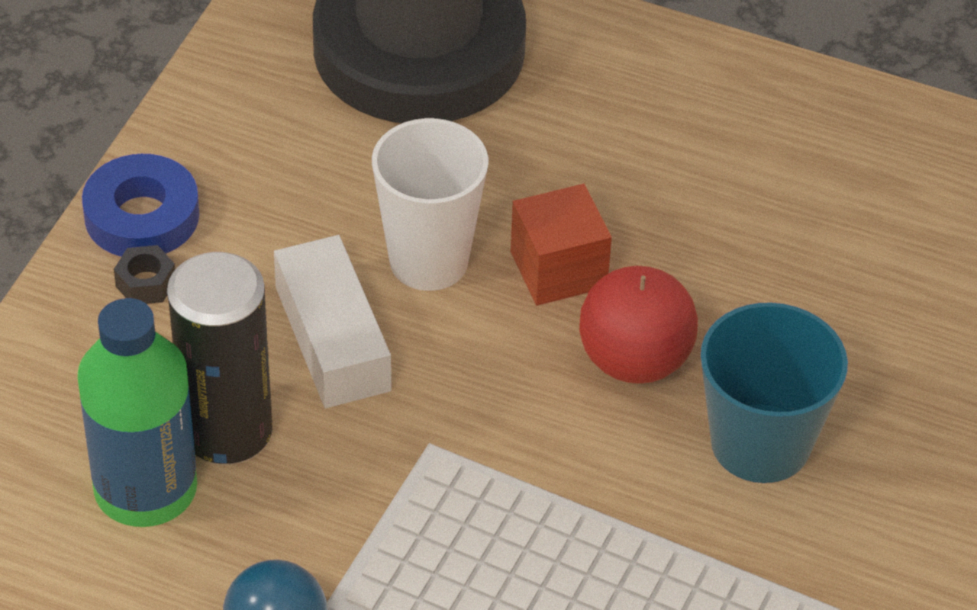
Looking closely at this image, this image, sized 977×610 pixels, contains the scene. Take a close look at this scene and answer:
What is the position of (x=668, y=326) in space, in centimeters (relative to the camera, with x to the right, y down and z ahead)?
(10.4, 1.3, 161.6)

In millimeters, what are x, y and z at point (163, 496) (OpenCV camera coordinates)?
(-183, 108, 1566)

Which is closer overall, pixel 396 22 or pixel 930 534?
pixel 930 534

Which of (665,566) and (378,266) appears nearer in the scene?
(665,566)

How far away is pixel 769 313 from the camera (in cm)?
160.1

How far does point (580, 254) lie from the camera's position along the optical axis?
5.493ft

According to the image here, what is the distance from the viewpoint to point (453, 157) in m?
1.684

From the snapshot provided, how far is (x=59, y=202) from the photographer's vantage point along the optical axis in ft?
8.444

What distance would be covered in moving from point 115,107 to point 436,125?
3.408ft

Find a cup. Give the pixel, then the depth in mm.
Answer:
(429, 225), 1646 mm

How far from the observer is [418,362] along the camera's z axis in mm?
1666

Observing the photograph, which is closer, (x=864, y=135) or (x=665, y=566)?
(x=665, y=566)

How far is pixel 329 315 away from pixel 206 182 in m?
0.164

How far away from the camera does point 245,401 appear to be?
5.150 feet

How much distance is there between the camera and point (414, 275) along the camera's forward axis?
1.692 m

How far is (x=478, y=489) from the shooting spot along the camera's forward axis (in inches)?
62.38

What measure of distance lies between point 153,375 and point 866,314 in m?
0.457

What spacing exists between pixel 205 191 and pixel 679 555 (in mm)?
404
